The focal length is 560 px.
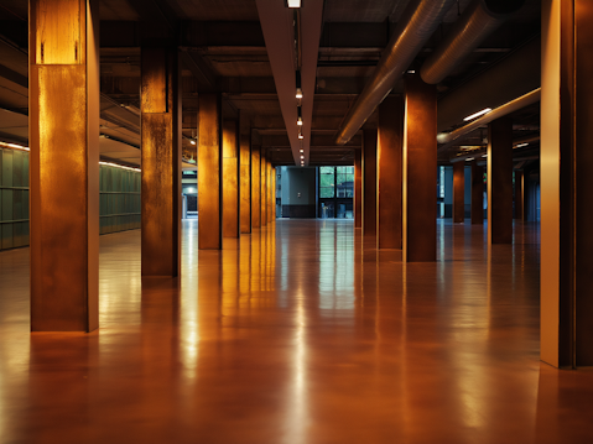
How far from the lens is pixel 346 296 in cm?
921

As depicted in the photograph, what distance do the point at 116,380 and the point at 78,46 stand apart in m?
4.13

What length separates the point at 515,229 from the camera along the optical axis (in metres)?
33.5

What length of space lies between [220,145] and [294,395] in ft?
50.2

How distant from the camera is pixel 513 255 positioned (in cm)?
1683

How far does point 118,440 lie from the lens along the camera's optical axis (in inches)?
141

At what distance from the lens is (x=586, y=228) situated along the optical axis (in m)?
5.29

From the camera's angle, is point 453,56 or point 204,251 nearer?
point 453,56

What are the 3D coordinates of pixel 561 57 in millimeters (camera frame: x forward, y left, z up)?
(5249, -2473, 1537)

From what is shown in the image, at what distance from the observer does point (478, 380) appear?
15.9 ft

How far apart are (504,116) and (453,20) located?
38.8 feet

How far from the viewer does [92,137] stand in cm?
709

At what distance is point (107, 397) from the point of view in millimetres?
4398

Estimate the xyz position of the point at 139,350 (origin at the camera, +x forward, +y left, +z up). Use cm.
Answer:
(584, 162, -133)

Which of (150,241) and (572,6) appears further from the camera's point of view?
(150,241)

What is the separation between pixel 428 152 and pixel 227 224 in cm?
1149

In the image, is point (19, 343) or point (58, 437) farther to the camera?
point (19, 343)

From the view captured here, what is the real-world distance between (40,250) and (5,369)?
2.00 metres

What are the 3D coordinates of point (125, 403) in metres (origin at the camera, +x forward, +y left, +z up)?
(4.25, 1.28, -1.37)

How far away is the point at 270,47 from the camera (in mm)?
10544

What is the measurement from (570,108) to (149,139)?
9.03 metres

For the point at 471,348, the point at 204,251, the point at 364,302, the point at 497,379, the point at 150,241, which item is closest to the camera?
the point at 497,379

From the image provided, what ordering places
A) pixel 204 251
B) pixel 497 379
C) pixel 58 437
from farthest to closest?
1. pixel 204 251
2. pixel 497 379
3. pixel 58 437
